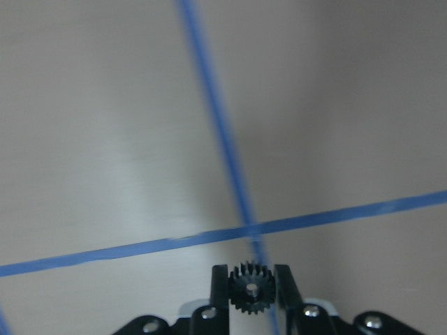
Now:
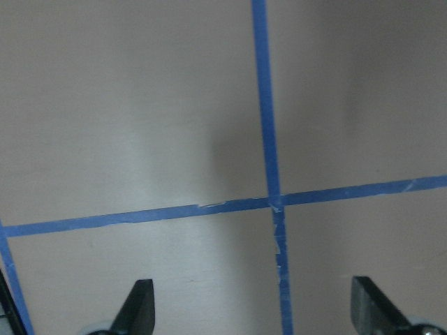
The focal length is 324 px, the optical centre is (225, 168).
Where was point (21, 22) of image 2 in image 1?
out of view
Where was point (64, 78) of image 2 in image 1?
out of view
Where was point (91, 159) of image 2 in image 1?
out of view
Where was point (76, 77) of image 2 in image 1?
out of view
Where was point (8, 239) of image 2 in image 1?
out of view
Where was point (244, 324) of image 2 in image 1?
out of view
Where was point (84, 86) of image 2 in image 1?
out of view
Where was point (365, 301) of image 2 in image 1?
on the gripper
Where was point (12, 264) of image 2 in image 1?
out of view
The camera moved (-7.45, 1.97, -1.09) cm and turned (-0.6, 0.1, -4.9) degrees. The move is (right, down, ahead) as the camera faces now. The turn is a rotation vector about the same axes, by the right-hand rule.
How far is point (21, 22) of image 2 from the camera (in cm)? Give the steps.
Same point in image 1: out of view, so can't triangulate
Depth ≈ 23.8 cm
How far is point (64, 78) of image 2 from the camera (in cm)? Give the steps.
Same point in image 1: out of view, so can't triangulate
Depth ≈ 24.7 cm
